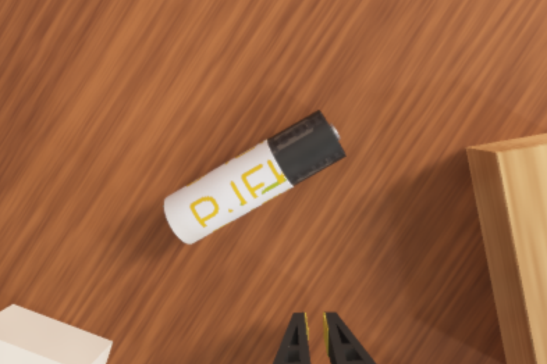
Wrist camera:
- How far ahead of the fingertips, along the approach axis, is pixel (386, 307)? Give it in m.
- 0.006 metres
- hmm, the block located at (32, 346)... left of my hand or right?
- left
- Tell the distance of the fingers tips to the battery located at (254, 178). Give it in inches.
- 2.5 inches
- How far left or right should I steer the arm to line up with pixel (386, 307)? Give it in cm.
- 3.0 centimetres to the right
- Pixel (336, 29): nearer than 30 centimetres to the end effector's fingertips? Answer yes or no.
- yes
